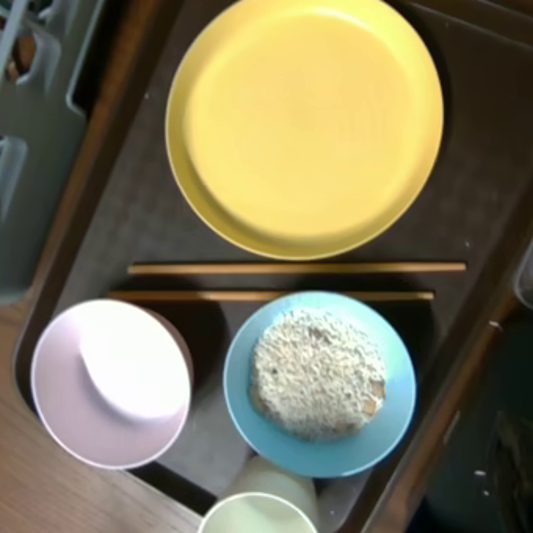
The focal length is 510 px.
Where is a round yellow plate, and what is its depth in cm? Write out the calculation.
Location: (306, 108)
Edge pixels: (166, 122), (441, 122)
Size in the image = 441 − 166 = 275 px
Real size ≈ 18.6 cm
Depth = focal length × real size / size in the image = 510 × 18.6 / 275 = 34.5 cm
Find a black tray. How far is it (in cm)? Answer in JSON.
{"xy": [519, 71], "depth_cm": 32.8}
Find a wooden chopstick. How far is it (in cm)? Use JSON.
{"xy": [425, 295], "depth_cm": 34.7}
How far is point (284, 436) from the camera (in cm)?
35.4
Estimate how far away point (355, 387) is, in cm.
35.2
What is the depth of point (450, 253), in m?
0.343
